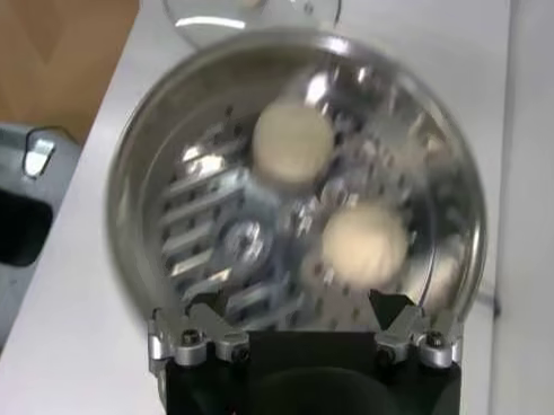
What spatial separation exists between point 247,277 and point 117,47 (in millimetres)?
1326

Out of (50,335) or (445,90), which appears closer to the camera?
(50,335)

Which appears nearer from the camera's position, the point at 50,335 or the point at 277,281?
the point at 277,281

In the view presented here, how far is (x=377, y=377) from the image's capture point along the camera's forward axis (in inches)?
5.41

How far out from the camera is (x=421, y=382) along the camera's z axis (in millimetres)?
135

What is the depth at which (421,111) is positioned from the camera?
0.322m

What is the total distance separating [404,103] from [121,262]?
10.81 inches

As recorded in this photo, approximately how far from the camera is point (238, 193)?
353 millimetres

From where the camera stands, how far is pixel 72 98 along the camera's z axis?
1286 mm

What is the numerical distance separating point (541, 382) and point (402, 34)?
1.741ft

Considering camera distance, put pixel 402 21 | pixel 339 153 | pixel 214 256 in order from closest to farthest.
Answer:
pixel 214 256 → pixel 339 153 → pixel 402 21

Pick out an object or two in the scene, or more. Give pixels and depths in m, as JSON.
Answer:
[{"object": "steamer", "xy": [133, 169], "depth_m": 0.300}]

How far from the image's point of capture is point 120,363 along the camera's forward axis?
0.437 metres

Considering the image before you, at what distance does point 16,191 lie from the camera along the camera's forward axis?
3.222ft

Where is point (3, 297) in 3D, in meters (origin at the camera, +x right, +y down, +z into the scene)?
(-0.653, 0.214, 0.885)

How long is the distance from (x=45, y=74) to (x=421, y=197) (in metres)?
1.409

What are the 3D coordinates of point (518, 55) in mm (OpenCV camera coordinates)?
(408, -257, 614)

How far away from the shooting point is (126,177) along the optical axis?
292 millimetres
